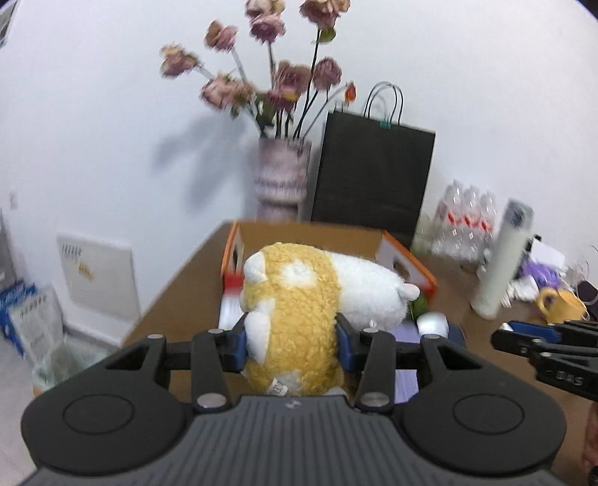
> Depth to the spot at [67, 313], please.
39.4 inches
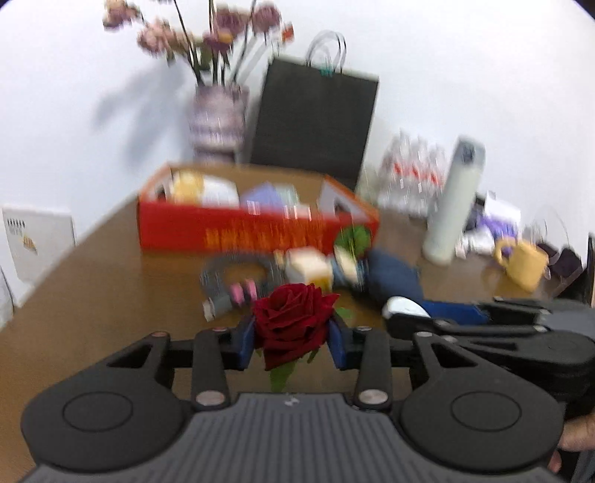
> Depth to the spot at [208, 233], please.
12.8 inches
